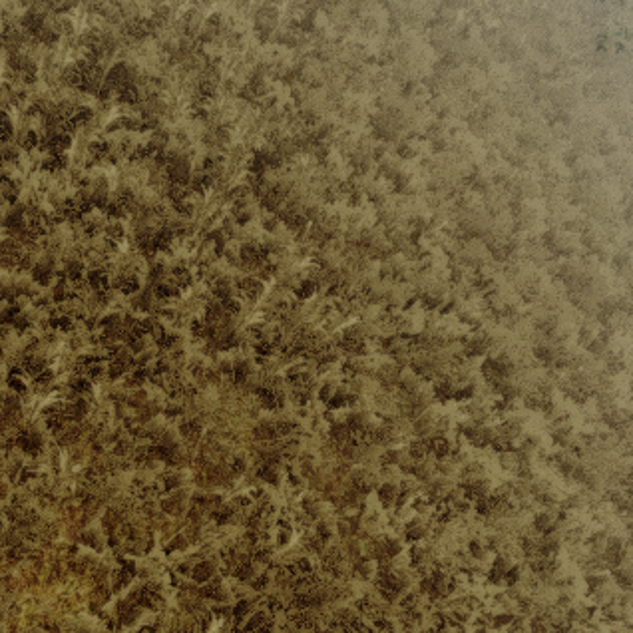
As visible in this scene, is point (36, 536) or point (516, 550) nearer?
point (36, 536)

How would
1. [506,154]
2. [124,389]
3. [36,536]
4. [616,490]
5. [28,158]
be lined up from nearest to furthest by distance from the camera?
[36,536] → [124,389] → [28,158] → [616,490] → [506,154]

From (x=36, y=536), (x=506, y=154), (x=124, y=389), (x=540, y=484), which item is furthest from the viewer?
(x=506, y=154)

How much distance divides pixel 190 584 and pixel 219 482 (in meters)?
0.86

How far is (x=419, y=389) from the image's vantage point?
6883 mm

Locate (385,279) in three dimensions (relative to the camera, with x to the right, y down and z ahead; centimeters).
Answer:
(79, -45, 721)

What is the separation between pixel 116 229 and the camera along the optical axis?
598cm

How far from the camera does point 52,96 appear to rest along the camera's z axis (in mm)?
5780

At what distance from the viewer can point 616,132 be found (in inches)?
469

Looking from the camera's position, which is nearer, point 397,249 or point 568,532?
point 568,532

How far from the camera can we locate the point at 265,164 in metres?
7.68

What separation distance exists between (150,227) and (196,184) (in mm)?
1086

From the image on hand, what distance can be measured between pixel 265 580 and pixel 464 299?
442 cm

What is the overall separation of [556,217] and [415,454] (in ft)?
16.1

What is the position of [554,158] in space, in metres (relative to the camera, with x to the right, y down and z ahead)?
(4.01, -2.69, 10.33)

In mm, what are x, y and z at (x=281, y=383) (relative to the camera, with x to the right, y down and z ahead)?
(-314, 597, 6088)

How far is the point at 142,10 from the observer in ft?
25.8

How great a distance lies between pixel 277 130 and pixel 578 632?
6158 millimetres

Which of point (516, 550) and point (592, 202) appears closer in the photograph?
point (516, 550)

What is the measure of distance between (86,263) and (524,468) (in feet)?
16.2

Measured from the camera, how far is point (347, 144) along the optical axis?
7.98m

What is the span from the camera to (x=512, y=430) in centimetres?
722

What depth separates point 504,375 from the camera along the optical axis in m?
7.94
